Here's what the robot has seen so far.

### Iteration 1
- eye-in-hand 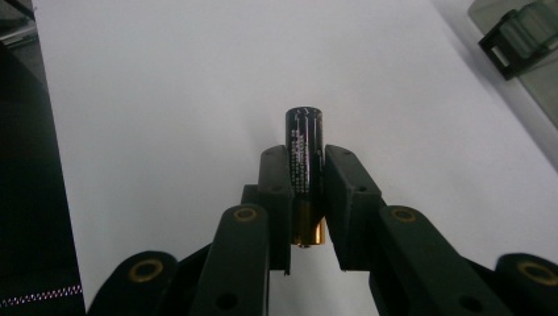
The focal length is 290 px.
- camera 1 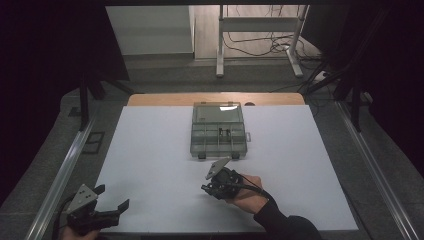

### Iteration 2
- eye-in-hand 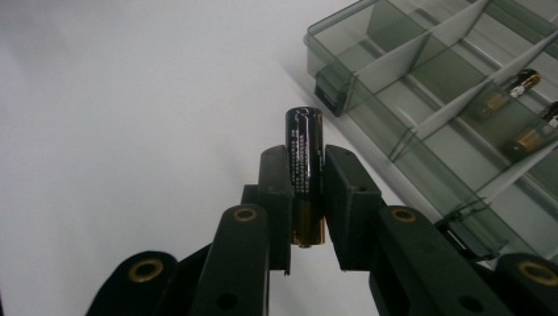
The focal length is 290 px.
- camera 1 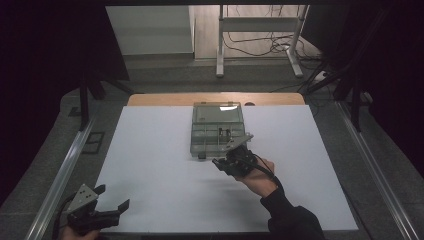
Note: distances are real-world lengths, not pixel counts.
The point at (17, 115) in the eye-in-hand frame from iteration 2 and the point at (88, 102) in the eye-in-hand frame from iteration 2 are 56 mm apart.
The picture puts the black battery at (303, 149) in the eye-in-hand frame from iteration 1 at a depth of 97 mm.

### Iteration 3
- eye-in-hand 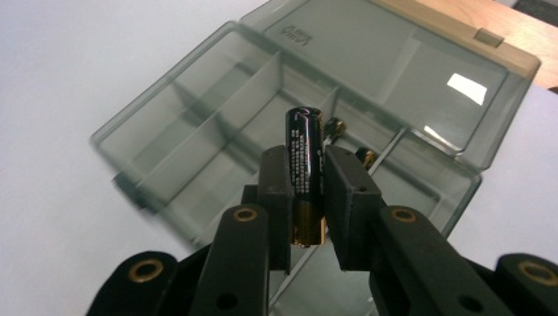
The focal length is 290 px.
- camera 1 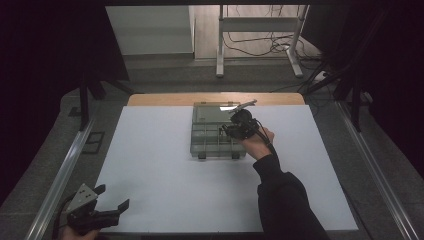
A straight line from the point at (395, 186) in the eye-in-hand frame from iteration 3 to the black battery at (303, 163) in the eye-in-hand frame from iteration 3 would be 121 mm long.
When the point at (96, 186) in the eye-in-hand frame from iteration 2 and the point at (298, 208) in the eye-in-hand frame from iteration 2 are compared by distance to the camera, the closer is the point at (298, 208) in the eye-in-hand frame from iteration 2.
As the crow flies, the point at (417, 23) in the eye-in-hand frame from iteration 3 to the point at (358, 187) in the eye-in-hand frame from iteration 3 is 236 mm.
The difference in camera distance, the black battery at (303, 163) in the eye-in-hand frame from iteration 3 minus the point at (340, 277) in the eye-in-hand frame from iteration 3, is -75 mm.
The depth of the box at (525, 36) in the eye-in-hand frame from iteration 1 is 135 mm.
